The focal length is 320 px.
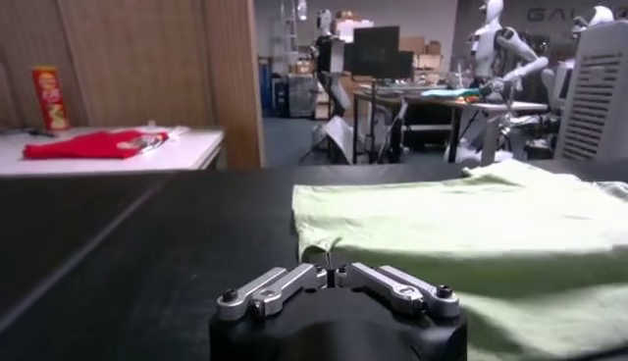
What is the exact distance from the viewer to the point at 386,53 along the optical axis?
2.15 m

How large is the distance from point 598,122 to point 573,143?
0.524ft

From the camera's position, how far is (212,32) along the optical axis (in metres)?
1.26

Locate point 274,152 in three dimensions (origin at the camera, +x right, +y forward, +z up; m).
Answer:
(-0.490, 3.929, 0.353)

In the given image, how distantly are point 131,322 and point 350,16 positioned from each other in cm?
775.5

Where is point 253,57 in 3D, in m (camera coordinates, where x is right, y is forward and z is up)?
(-0.184, 0.971, 0.375)

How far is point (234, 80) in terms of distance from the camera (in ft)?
3.80

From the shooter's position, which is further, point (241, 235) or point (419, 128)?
point (419, 128)

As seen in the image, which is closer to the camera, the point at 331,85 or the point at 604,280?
the point at 604,280

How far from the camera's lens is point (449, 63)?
7.13 meters

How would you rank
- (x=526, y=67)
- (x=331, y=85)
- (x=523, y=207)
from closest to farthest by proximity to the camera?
(x=523, y=207) < (x=526, y=67) < (x=331, y=85)

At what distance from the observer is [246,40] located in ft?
3.21

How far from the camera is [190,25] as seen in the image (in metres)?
1.28

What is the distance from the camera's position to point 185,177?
2.021 feet

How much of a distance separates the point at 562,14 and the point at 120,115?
8442 mm

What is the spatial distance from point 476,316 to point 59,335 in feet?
1.06

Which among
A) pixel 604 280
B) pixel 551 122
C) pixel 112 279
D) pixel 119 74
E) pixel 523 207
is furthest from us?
pixel 551 122

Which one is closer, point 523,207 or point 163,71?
point 523,207

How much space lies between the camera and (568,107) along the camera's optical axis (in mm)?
1427

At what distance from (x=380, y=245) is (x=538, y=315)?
145mm

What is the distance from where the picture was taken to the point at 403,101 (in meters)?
2.20

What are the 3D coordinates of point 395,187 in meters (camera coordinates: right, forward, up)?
(0.135, 0.538, -0.010)

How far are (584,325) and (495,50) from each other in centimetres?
287.2
